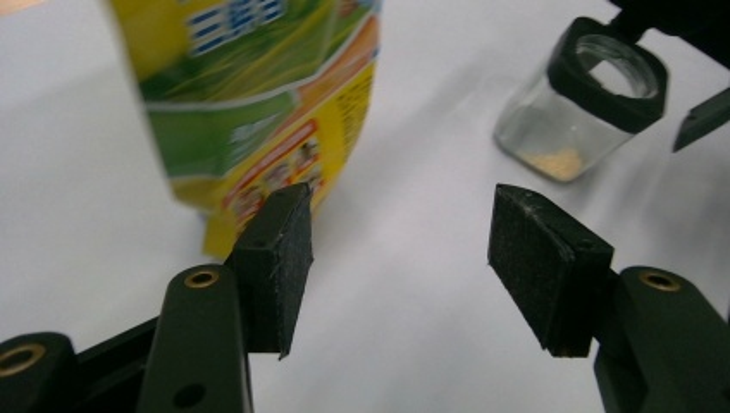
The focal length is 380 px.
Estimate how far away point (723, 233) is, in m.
0.31
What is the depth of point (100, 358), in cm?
6.3
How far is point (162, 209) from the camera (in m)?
0.21
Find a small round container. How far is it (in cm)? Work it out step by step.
Position in the image: (589, 102)
Opposite edges: (538, 71), (626, 140)
Size in the image = sqrt((626 - 538)^2 + (140 - 71)^2) = 112 px
Physical size: about 7.1 cm
Depth = focal length * physical size / size in the image = 380 * 7.1 / 112 = 24.1 cm
